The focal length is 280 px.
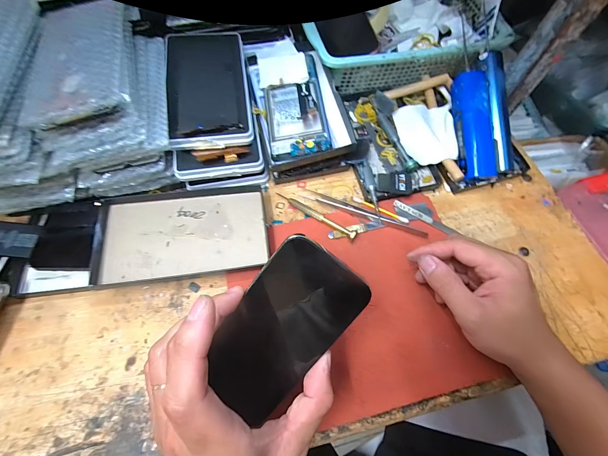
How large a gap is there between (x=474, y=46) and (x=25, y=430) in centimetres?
63.3

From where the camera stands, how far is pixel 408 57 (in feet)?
1.176

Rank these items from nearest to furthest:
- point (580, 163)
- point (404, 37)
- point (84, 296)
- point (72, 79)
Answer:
point (72, 79) < point (84, 296) < point (404, 37) < point (580, 163)

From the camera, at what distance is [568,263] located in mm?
314

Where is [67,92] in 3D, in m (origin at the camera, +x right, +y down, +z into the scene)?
(-0.212, -0.122, 0.252)

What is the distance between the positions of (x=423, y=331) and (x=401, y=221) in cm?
12.1

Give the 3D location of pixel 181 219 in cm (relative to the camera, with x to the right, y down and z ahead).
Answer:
(-13.8, -1.0, 31.6)

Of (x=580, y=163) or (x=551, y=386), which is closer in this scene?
(x=551, y=386)

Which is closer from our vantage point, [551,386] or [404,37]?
[551,386]

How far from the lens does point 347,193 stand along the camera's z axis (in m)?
0.353

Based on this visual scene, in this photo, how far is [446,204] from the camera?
35.0 centimetres

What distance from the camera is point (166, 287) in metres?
0.305

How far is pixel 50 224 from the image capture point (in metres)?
0.313

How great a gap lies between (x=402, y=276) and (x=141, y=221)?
0.947ft

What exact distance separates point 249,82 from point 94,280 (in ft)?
0.946

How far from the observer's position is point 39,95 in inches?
10.00

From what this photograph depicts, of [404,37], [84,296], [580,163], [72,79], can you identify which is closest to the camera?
[72,79]

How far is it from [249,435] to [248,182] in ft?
0.865

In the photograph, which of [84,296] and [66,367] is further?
[84,296]

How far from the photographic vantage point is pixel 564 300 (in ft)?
0.976

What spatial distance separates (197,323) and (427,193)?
315 mm

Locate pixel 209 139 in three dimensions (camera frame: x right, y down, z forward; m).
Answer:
(-0.107, -0.099, 0.317)

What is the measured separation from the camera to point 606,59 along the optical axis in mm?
586
